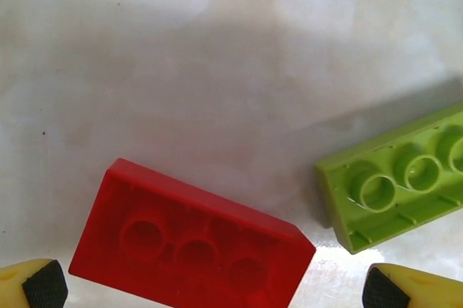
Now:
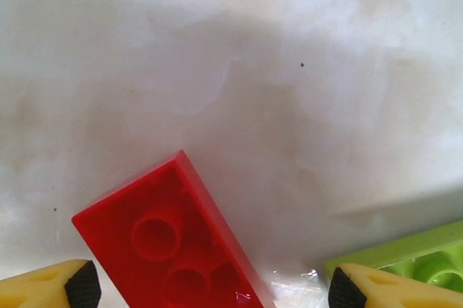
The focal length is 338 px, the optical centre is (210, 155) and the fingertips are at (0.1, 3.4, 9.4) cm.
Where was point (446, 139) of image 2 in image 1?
[412, 43]
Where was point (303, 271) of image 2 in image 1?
[293, 177]
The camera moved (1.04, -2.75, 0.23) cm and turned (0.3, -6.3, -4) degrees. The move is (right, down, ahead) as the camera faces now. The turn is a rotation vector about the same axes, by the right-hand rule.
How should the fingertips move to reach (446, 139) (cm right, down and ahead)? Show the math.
In image 1: (412, 43)
Lens distortion: small
Corrected for the turn = (412, 43) rotated by (-0.3, 6.3, 4) degrees = (474, 53)
Shift in y = 53 - 139 = -86 px
Pixels from centre = 53 - 155 = -102 px
Depth = (focal length * move down - pixels from centre * move ahead) / shift = (338 * (-2.75) - (-102) * 0.23) / (-86) = (-929.5 - (-23.46)) / (-86) = -906.04 / (-86) = 10.5 cm
Right of the camera = (x - centre x) * depth / focal length = (446 - 210) * 10.5 / 338 = 7.3 cm
Down from the camera = (y - centre y) * depth / focal length = (139 - 155) * 10.5 / 338 = -0.5 cm
From the fingertips = (right, down, depth) - fingertips = (7.3, -0.5, 10.5) - (0.1, 3.4, 9.4) = (7.2, -3.9, 1.1) cm
If I closed now, would that point be between the fingertips? no
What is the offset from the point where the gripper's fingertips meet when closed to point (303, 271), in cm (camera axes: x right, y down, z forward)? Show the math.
In image 1: (293, 177)
Lens distortion: small
Corrected for the turn = (293, 177) rotated by (-0.3, 6.3, 4) degrees = (332, 187)
Shift in y = 187 - 271 = -84 px
Pixels from centre = 187 - 155 = 32 px
Depth = (focal length * move down - pixels from centre * move ahead) / shift = (338 * (-2.75) - 32 * 0.23) / (-84) = (-929.5 - 7.36) / (-84) = -936.86 / (-84) = 11.2 cm
Right of the camera = (x - centre x) * depth / focal length = (303 - 210) * 11.2 / 338 = 3.1 cm
Down from the camera = (y - centre y) * depth / focal length = (271 - 155) * 11.2 / 338 = 3.8 cm
From the fingertips = (right, down, depth) - fingertips = (3.1, 3.8, 11.2) - (0.1, 3.4, 9.4) = (3.0, 0.4, 1.8) cm
If I closed now, would that point be between the fingertips? maybe
